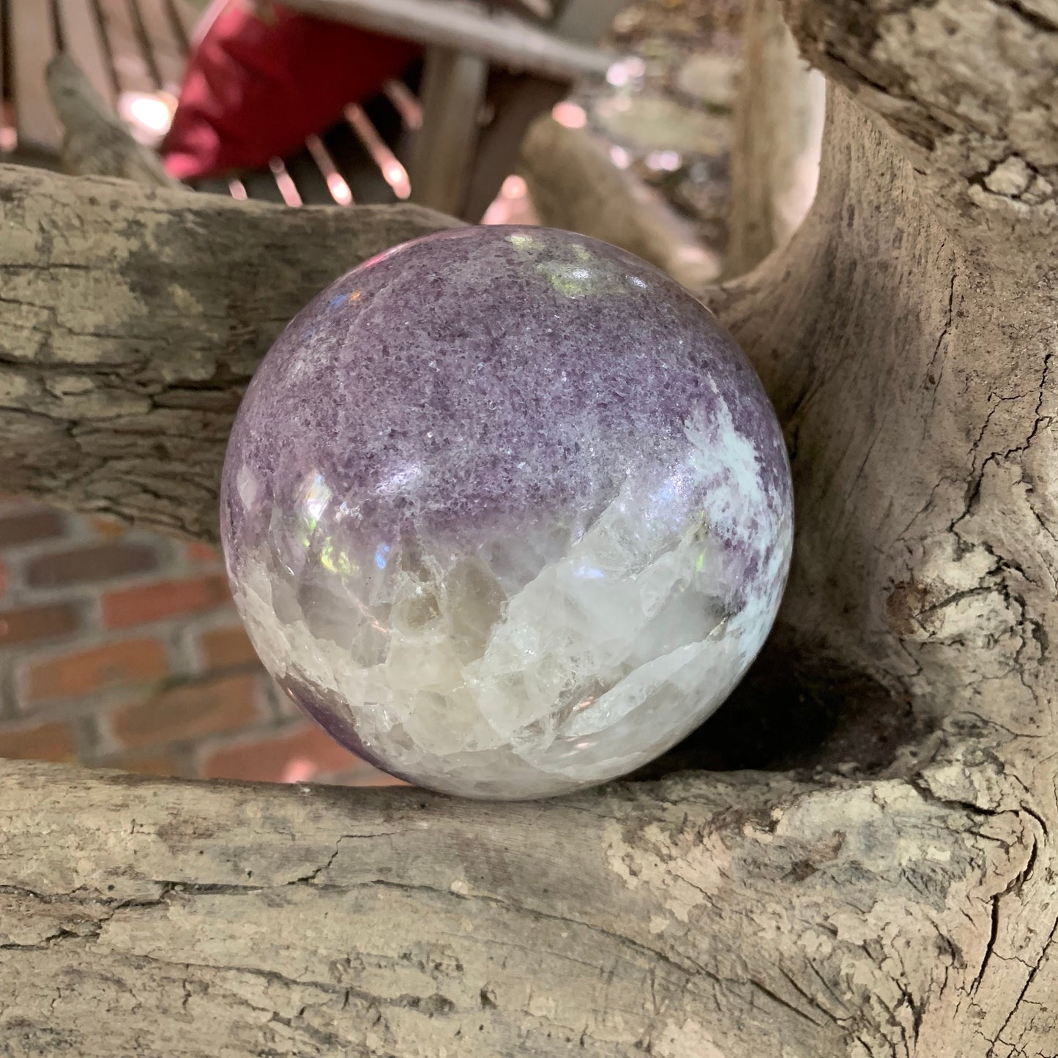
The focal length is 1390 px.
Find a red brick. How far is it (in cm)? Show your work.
Location: (280, 756)
Edge pixels: (202, 765), (347, 750)
Apparent size = sqrt((347 - 202)^2 + (765 - 750)^2) = 146 px
Actual size: about 18.0 cm
Depth = focal length * actual size / apparent size = 1390 * 18.0 / 146 = 171.4 cm
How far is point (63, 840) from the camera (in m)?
0.780
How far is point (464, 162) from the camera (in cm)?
152.0
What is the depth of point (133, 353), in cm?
91.8
